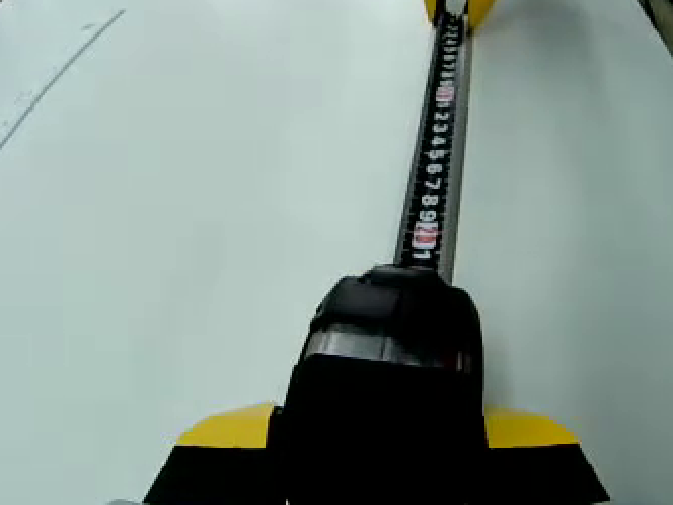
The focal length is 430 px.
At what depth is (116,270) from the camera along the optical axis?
216mm

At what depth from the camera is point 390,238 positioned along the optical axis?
205 mm

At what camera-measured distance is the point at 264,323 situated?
0.191 m

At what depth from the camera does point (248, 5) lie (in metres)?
0.358

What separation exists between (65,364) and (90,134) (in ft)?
0.589

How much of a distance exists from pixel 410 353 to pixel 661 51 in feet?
1.214

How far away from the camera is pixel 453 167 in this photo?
0.216 m

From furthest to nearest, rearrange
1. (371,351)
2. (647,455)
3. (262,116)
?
(262,116) > (647,455) > (371,351)

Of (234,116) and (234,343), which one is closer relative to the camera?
(234,343)

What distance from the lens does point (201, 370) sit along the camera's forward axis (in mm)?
183

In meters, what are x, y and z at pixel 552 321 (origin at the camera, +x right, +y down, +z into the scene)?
(0.094, 0.033, 0.171)

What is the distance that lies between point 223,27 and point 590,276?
1.141 ft

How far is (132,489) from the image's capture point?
6.12 inches

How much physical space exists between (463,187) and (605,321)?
0.327 feet

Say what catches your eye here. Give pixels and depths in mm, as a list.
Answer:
- case (384,396): 86 mm
- blade (436,142): 224 mm

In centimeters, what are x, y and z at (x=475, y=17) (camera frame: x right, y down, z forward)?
(9.9, -17.2, 27.0)

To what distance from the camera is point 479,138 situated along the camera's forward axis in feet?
0.757
